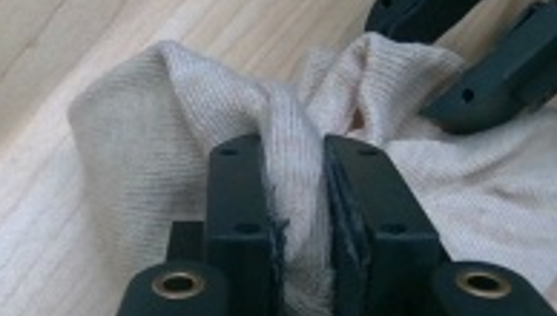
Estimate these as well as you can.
Question: What's the distance from my viewpoint to the sock at column 483, row 191?
Answer: 14.2 centimeters

Question: Which is at less depth: point column 211, row 150 or point column 546, row 208?
Answer: point column 211, row 150

Question: how far away is point column 463, row 191 from the camera in this shot
Answer: 14.3 centimeters

Question: depth of point column 538, row 142
Answer: 14.5 centimeters

Question: Along the viewing direction, how far away is point column 274, row 142?
Answer: 9.8 centimeters

Question: How far are point column 546, row 208 and point column 538, row 142 from each other?
Answer: 1.5 centimeters

Question: Depth estimate for point column 297, row 191, please.
Answer: 9.6 centimeters

